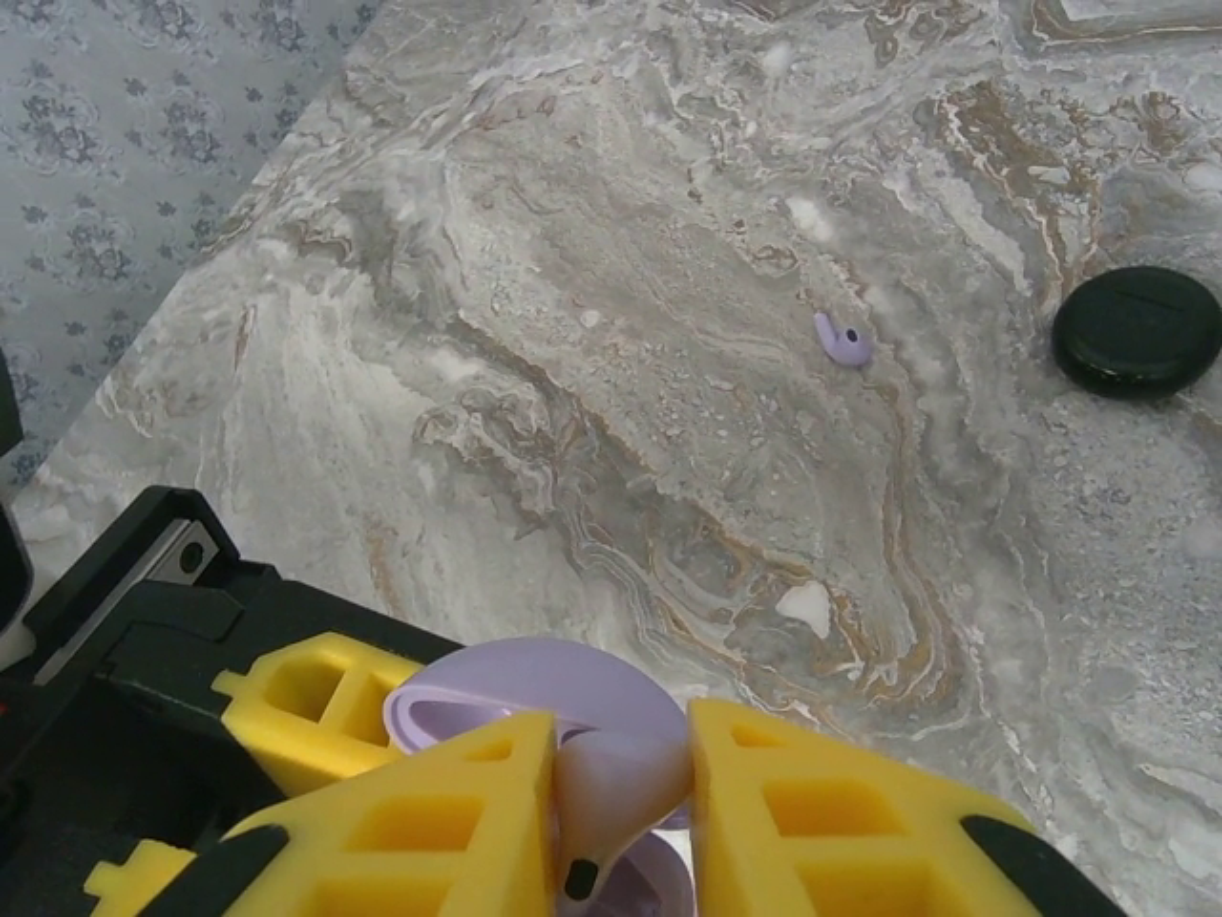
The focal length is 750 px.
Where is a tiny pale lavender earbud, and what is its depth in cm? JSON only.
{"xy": [850, 348], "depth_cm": 29.8}
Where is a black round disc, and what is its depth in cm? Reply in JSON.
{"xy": [1138, 329], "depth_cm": 24.9}
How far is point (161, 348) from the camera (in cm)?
53.1
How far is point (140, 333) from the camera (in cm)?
55.0
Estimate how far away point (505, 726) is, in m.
0.084
